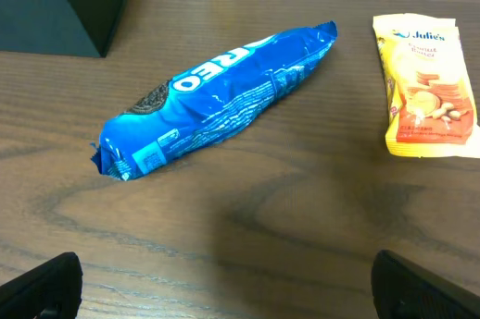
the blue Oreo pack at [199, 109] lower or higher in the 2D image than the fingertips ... higher
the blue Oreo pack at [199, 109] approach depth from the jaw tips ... 5 in
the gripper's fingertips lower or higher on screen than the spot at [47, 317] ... higher
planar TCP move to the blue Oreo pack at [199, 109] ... 1 in left, 1 in up
